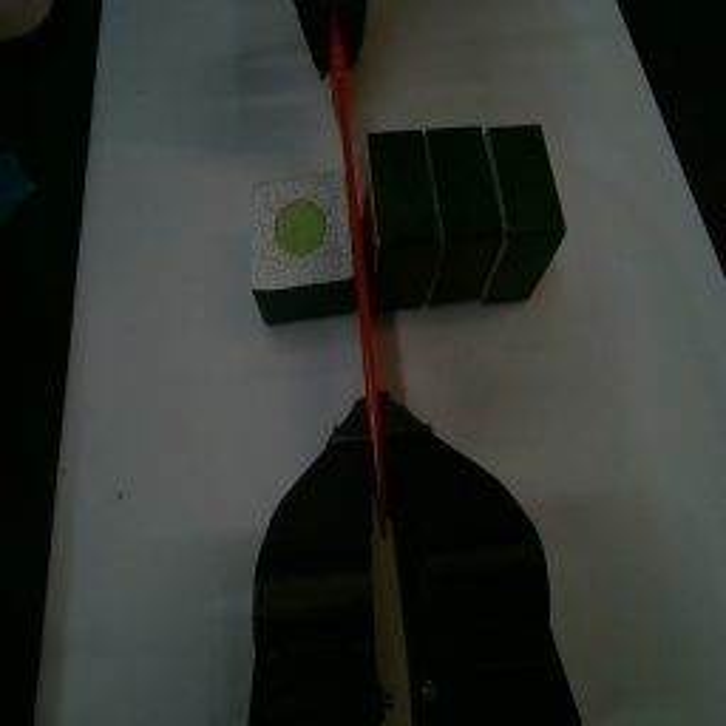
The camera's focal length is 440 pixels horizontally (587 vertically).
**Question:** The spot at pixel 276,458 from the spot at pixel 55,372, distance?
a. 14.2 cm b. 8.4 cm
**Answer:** b. 8.4 cm

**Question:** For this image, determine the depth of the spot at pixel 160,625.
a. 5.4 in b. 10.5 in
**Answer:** a. 5.4 in

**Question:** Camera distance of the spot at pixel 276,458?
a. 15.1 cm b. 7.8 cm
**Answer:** a. 15.1 cm

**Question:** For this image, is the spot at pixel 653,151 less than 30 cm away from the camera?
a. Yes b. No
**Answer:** a. Yes

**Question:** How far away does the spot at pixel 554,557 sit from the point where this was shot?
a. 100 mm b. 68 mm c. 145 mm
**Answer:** c. 145 mm

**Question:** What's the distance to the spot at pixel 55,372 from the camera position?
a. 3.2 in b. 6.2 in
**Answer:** b. 6.2 in

